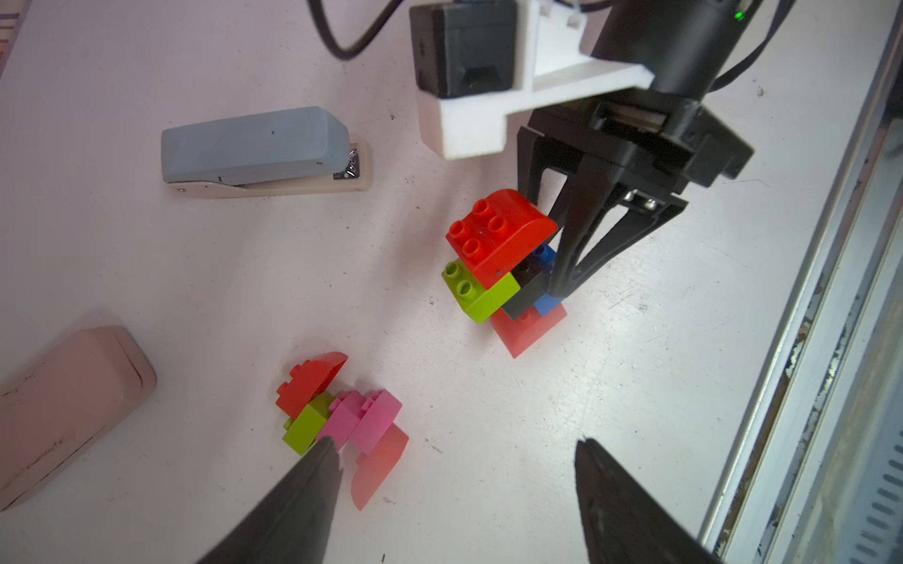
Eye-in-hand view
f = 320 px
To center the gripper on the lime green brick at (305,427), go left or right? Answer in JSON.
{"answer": "left"}
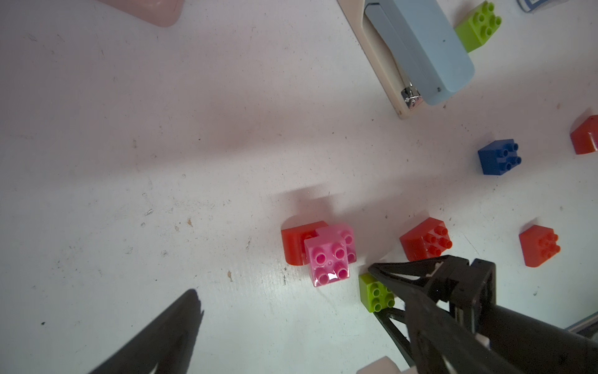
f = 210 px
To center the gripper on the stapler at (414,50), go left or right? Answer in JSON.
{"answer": "right"}
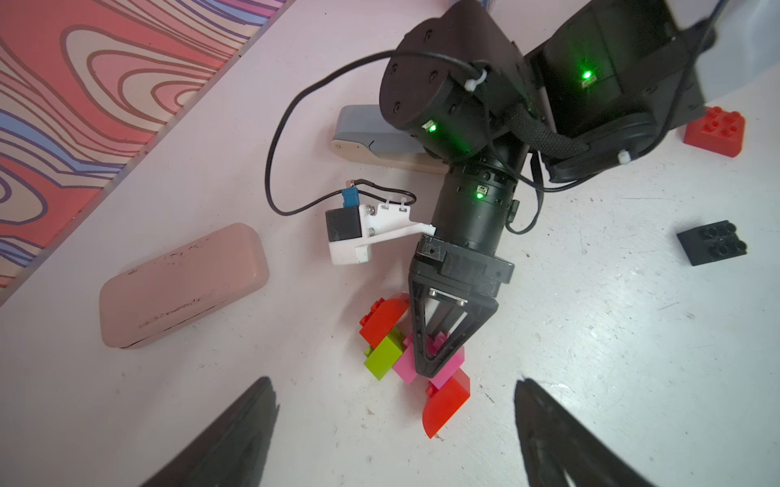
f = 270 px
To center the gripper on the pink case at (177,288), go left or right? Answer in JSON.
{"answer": "left"}
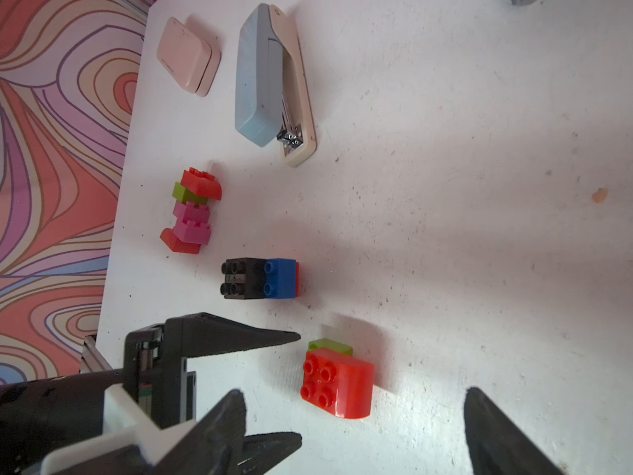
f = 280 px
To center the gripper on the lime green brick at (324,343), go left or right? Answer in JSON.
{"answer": "left"}
